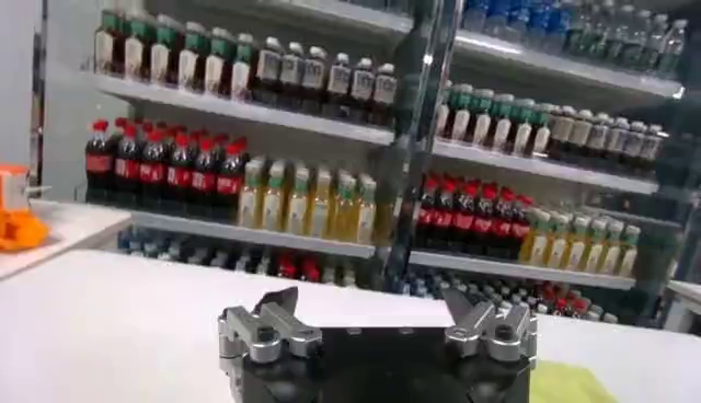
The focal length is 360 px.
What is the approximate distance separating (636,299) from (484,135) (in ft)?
2.80

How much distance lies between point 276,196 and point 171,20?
22.74 inches

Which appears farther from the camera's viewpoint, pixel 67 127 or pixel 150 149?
pixel 67 127

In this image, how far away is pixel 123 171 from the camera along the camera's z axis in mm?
1006

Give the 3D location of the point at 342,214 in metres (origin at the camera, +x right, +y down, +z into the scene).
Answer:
(-0.029, 0.025, 1.137)

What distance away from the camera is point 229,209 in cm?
108.9

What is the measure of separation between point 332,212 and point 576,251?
0.88 metres

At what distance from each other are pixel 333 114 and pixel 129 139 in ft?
1.93

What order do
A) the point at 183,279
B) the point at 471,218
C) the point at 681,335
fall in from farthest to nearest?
the point at 471,218, the point at 681,335, the point at 183,279

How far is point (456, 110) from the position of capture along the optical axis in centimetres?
117.2

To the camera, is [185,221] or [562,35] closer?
[185,221]

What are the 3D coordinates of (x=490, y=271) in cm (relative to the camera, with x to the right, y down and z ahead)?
(46.1, 21.6, 120.0)

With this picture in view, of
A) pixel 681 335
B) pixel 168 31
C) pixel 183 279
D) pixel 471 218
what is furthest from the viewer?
pixel 471 218

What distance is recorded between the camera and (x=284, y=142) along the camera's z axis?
1.35 metres

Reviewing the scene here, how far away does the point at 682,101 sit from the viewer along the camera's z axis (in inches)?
53.04

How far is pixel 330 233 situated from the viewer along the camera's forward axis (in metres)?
1.14

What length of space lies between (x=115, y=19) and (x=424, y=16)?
855 mm

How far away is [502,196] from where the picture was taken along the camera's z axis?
4.040 feet

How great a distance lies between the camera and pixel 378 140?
1106mm

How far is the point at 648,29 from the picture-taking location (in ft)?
4.16

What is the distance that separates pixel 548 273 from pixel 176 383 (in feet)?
4.04

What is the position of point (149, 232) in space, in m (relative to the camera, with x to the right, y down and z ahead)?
(-0.697, 0.092, 1.240)

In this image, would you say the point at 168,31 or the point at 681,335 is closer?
the point at 681,335
